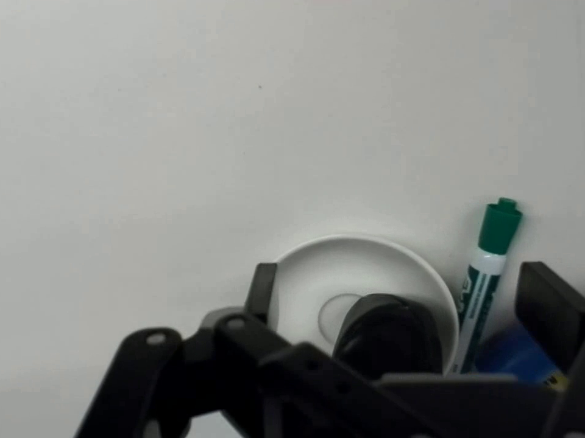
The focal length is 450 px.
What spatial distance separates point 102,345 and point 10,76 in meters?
0.173

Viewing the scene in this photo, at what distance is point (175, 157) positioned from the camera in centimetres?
25.3

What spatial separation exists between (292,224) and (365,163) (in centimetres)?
5.4

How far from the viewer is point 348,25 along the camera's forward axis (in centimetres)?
21.8

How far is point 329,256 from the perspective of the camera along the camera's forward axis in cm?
24.8

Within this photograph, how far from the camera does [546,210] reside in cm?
22.8

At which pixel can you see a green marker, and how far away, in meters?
[479, 292], 0.233 meters

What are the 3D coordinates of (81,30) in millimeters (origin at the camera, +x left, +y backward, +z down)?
(109, -240, -99)

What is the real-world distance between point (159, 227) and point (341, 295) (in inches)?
4.48

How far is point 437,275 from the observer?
0.230 meters

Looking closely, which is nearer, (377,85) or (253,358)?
(253,358)

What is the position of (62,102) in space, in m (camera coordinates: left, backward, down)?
(0.126, -0.254, -0.064)

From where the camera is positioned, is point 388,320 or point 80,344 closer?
point 388,320

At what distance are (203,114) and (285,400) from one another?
18.5 cm

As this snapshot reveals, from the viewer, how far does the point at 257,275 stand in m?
0.145

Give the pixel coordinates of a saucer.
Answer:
(301,286)

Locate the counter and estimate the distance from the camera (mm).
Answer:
(106, 152), 259 mm

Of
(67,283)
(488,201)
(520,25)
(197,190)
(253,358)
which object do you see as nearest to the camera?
(253,358)

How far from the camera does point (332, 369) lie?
9.0 centimetres

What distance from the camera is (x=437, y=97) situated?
0.221 meters
